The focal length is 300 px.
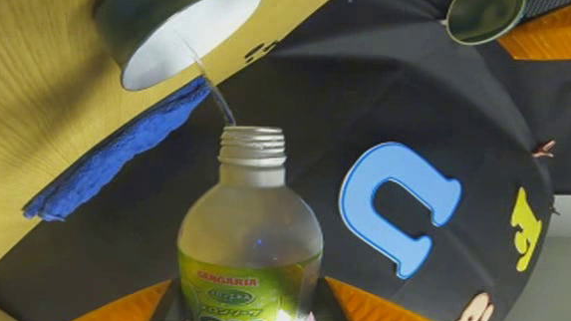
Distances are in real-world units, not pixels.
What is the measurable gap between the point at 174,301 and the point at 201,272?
0.092ft

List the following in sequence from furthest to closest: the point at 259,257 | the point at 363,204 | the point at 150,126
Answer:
the point at 363,204
the point at 150,126
the point at 259,257

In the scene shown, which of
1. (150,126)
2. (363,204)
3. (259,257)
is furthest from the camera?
(363,204)

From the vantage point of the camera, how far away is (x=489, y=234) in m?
0.662

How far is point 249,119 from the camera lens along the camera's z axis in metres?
0.657

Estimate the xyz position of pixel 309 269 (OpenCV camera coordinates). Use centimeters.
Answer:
(1.1, 5.1, 11.7)

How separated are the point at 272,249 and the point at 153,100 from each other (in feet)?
1.082

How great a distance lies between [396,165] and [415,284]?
33.0 cm

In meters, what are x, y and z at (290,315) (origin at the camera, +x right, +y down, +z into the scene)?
(0.004, 0.075, 0.114)

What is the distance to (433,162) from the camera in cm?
68.4

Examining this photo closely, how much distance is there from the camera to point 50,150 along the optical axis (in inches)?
8.82

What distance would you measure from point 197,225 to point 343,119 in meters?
0.653

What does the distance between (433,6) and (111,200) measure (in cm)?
92.3

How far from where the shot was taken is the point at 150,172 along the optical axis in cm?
50.5

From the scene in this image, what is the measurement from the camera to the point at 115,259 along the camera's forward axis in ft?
1.362

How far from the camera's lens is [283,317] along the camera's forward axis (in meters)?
0.111

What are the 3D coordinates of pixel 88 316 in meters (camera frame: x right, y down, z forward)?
(-0.075, 0.069, 0.082)

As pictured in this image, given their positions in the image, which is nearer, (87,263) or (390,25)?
(87,263)

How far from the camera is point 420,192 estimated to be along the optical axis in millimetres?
669

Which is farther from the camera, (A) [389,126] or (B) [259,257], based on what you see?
(A) [389,126]

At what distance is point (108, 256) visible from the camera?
1.355 ft

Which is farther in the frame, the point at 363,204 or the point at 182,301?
the point at 363,204
